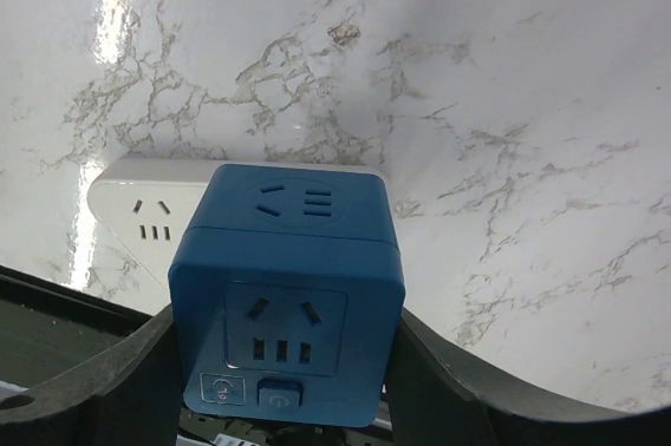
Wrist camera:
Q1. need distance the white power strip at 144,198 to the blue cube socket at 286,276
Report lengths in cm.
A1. 13.6 cm or so.

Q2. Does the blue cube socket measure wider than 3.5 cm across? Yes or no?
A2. Yes

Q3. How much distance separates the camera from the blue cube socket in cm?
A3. About 11.1 cm.

